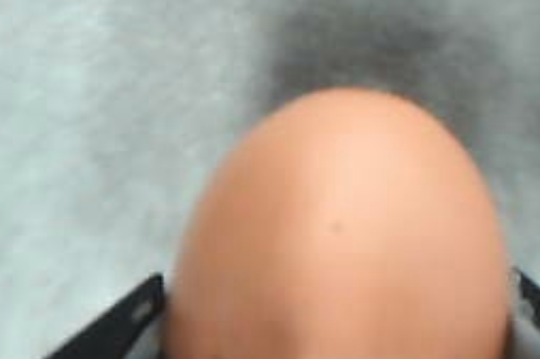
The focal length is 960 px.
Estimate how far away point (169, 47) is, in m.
0.153
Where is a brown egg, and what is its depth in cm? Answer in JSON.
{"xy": [334, 338], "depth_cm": 10.0}
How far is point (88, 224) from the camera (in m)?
0.157
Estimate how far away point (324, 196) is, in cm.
10.7
